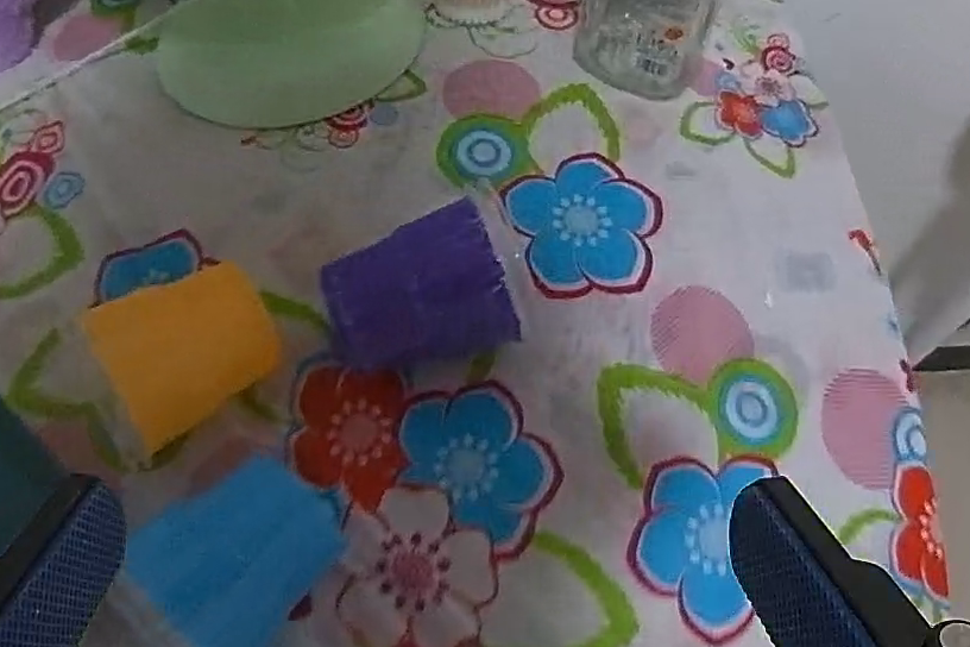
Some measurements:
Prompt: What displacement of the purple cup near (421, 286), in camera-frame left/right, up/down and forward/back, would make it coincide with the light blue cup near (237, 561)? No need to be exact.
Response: Left: 6 centimeters, then down: 9 centimeters, then back: 6 centimeters.

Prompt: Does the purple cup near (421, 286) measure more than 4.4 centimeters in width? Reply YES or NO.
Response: YES.

